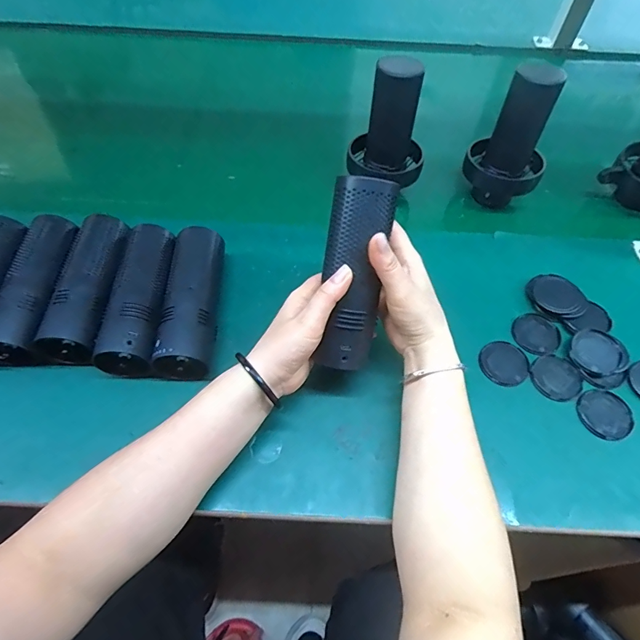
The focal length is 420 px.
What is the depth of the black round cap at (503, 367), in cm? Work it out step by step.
Edges: (478, 363), (529, 363)
Actual span ≈ 5.4 cm
Apparent span = 529 − 478 = 51 px
Distance from the camera = focal length × actual span ÷ apparent span = 420 × 5.4 ÷ 51 = 44.5 cm
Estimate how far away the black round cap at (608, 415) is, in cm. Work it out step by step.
Edges: (576, 413), (632, 413)
Actual span ≈ 5.5 cm
Apparent span = 632 − 576 = 56 px
Distance from the camera = focal length × actual span ÷ apparent span = 420 × 5.5 ÷ 56 = 41.2 cm
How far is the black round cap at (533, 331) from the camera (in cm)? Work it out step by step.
Edges: (511, 333), (560, 333)
Actual span ≈ 5.4 cm
Apparent span = 560 − 511 = 49 px
Distance from the camera = focal length × actual span ÷ apparent span = 420 × 5.4 ÷ 49 = 46.3 cm
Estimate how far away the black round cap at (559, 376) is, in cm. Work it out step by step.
Edges: (530, 379), (582, 379)
Actual span ≈ 5.4 cm
Apparent span = 582 − 530 = 52 px
Distance from the camera = focal length × actual span ÷ apparent span = 420 × 5.4 ÷ 52 = 43.6 cm
